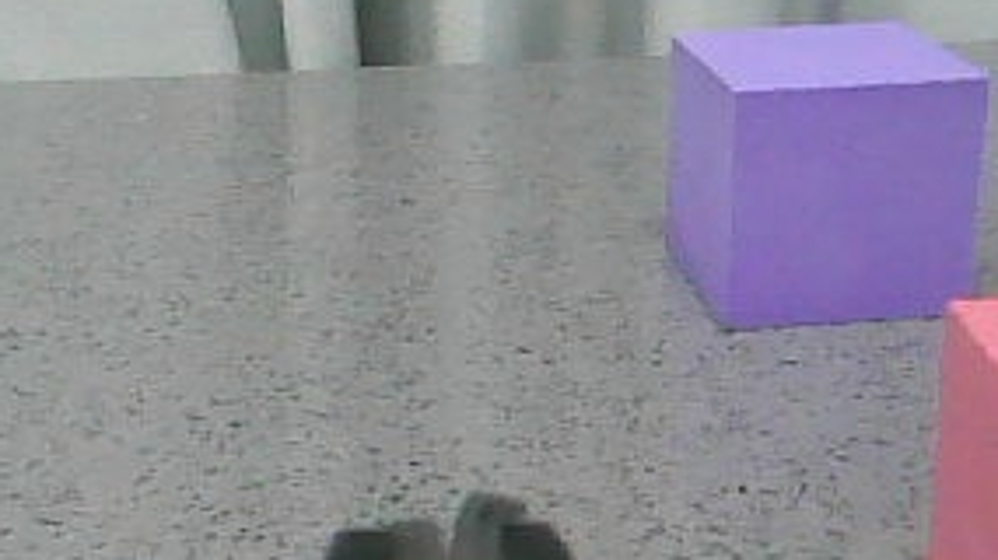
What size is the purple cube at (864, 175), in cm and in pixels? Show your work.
Physical size ≈ 7.8 cm
Edges: (670, 175), (978, 175)
Size in pixels = 978 − 670 = 308 px
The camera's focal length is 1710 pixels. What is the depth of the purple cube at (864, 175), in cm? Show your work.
Distance from the camera = focal length × physical size / size in pixels = 1710 × 7.8 / 308 = 43.3 cm
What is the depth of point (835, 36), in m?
0.440
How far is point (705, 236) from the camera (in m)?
0.427
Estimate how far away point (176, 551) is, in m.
0.320
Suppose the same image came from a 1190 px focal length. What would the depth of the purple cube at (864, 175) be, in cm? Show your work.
Distance from the camera = focal length × physical size / size in pixels = 1190 × 7.8 / 308 = 30.1 cm
